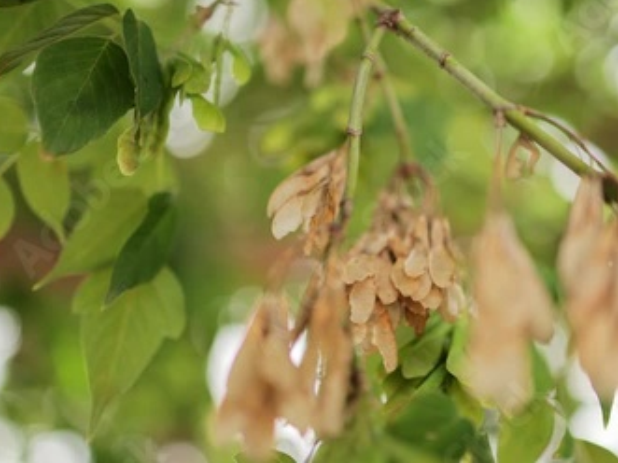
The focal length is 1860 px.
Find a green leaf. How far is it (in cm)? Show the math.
Pixel: (127, 336)
Opposite edges: (90, 430), (172, 273)
Size in the image = √((172 − 90)² + (430 − 273)²) = 177 px
Physical size ≈ 6.5 cm
Distance = focal length × physical size ÷ size in the image = 1860 × 6.5 ÷ 177 = 68.3 cm
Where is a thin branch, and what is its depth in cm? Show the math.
Pixel: (357, 122)
Opposite edges: (340, 226), (376, 28)
Size in the image = √((376 − 340)² + (226 − 28)²) = 201 px
Physical size ≈ 6.0 cm
Distance = focal length × physical size ÷ size in the image = 1860 × 6.0 ÷ 201 = 55.5 cm
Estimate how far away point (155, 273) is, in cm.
68.9
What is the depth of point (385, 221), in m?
0.57
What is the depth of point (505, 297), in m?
0.48
